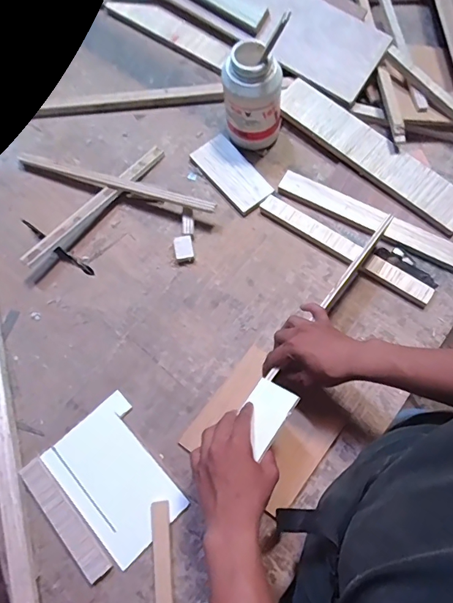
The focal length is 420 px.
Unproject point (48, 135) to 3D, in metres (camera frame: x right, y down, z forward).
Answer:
(-0.342, -0.320, 0.866)

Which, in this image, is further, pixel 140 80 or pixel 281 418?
pixel 140 80

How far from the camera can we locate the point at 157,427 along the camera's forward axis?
63.3cm

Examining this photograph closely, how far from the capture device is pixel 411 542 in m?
0.254

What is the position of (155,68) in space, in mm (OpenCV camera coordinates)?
(-141, -479, 907)

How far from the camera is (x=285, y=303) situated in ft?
2.267

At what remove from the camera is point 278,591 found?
538 mm

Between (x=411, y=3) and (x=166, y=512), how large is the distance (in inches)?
44.90

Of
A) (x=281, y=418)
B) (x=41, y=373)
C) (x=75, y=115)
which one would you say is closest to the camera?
(x=281, y=418)

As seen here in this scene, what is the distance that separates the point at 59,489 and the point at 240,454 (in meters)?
0.315

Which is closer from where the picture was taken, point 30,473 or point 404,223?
point 30,473

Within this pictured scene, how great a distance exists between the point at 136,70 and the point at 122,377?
64.4 cm

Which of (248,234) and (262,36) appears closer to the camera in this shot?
(248,234)

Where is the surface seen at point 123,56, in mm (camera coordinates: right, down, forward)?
(-211, -510, 927)

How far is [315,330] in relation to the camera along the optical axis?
21.30 inches

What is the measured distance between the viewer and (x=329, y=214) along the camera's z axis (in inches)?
28.82

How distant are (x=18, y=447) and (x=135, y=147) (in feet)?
1.843

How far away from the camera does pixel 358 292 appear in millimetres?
686

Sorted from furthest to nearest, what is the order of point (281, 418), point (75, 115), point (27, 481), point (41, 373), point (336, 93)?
point (75, 115)
point (336, 93)
point (41, 373)
point (27, 481)
point (281, 418)

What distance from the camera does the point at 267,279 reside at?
2.330 ft

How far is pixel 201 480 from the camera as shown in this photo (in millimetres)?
456

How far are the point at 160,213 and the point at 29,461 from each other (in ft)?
1.479

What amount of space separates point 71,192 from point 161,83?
11.63 inches
